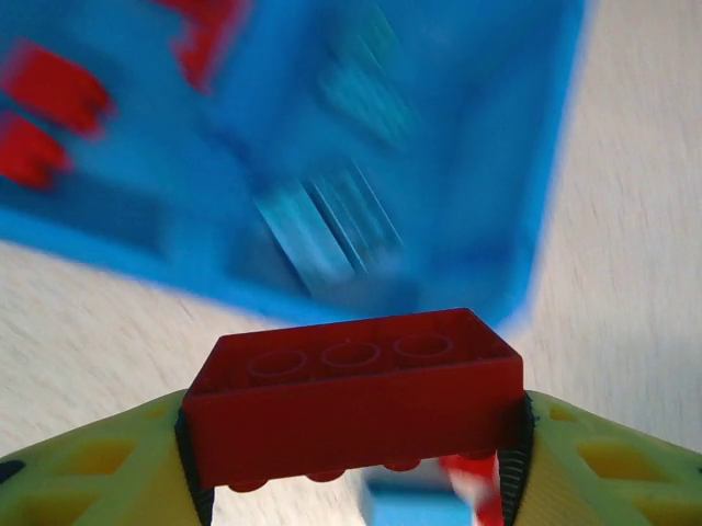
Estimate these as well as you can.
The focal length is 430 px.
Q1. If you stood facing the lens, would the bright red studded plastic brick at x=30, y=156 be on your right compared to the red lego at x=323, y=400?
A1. Yes.

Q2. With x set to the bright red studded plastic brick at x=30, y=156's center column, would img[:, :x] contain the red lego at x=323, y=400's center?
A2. No.

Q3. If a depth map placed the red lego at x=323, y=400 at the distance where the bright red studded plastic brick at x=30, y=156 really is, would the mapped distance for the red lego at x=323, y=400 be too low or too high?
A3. Too high.

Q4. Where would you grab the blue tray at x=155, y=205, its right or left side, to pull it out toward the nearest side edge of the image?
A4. Left.

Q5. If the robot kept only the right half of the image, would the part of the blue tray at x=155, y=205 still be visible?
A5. No.

